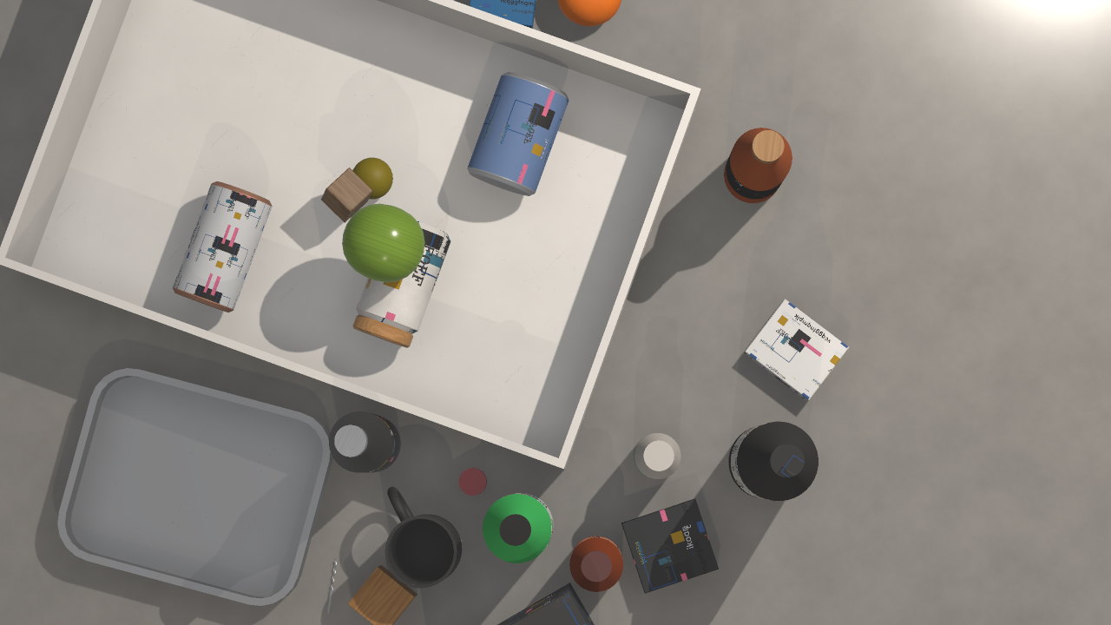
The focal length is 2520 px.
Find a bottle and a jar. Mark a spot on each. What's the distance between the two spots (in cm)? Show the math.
Bottle: pixel (364, 443), depth: about 236.7 cm
Jar: pixel (403, 297), depth: about 253.8 cm
Difference in the image plane: about 14.0 cm
Depth difference = 253.8 - 236.7 = 17.1 cm
Total distance = sqrt(difference in the image plane^2 + depth difference^2) = sqrt(14.0^2 + 17.1^2) = 22.1 cm
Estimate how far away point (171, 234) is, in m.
2.612
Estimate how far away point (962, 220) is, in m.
2.603
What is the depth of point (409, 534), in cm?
258.7
